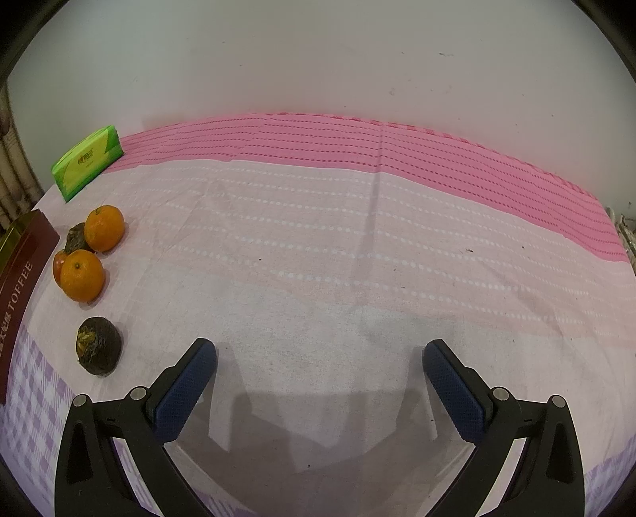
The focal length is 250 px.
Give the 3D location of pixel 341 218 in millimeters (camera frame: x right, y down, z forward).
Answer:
(16, -27, 166)

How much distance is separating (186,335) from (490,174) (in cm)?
32.1

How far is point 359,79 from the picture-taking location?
25.6 cm

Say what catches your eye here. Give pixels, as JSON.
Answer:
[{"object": "oranges", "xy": [104, 228]}]

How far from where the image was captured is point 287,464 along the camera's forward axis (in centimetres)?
7.5

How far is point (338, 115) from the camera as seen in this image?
0.299 m

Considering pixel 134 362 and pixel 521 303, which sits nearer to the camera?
pixel 134 362

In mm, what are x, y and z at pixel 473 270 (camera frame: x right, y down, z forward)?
(103, 7, 139)

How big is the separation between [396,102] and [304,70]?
0.129 metres

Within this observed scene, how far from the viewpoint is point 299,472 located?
73mm

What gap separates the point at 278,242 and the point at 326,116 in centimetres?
23.6

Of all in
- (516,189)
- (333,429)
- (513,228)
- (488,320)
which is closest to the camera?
(333,429)

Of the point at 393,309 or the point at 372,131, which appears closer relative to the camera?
the point at 393,309

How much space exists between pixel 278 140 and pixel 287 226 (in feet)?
0.480

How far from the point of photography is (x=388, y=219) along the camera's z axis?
166 mm

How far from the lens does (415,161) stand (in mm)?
222

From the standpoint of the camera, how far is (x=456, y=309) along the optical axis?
0.121m

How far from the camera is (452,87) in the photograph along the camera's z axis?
0.747 feet
